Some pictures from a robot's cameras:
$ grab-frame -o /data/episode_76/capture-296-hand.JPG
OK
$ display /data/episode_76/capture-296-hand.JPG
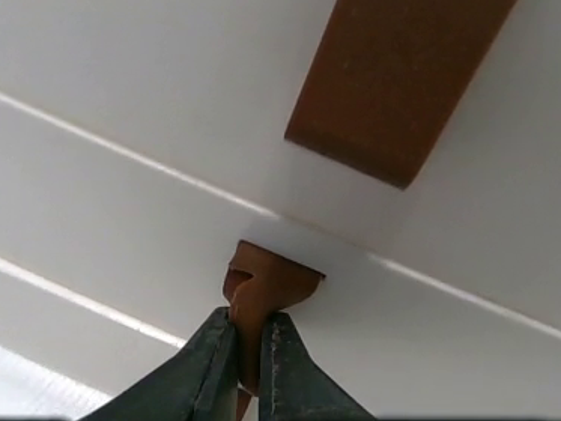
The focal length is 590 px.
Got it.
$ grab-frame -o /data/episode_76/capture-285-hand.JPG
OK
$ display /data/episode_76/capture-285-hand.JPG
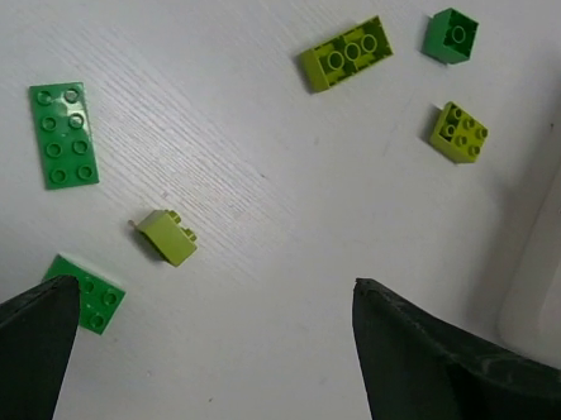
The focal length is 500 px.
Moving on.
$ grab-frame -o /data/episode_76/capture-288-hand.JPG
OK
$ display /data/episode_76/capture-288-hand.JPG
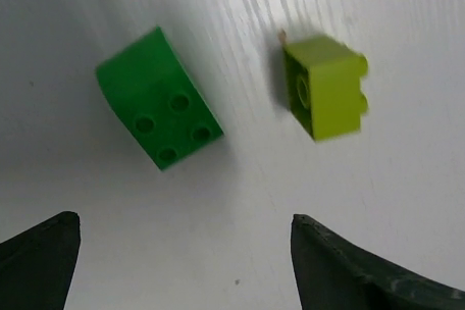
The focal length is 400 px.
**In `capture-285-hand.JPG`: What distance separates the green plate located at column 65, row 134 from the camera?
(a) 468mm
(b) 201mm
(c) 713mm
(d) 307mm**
(d)

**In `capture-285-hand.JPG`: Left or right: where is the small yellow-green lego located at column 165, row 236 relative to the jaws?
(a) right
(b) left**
(b)

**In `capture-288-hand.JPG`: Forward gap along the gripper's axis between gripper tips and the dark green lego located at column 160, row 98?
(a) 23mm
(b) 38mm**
(b)

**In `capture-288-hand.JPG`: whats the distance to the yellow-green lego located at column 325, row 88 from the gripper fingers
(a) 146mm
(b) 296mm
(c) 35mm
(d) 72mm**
(d)

